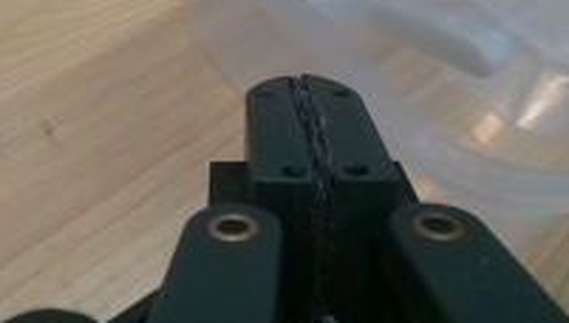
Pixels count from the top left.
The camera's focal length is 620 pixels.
> Let me know the depth of the box wall at <479, 9>. In metres, please.
I'd estimate 0.275 m.
> Let me know the depth of the point at <134, 86>. In metres, please.
I'd estimate 0.265 m.
> Let me know the depth of the point at <128, 46>. In metres, please.
I'd estimate 0.275 m.
> Let me know the depth of the point at <471, 284>. In metres, please.
I'd estimate 0.066 m.
> Let me know the depth of the point at <284, 137>. In metres, please.
I'd estimate 0.093 m.
> Let me know the depth of the point at <349, 177>. In metres, please.
I'd estimate 0.083 m.
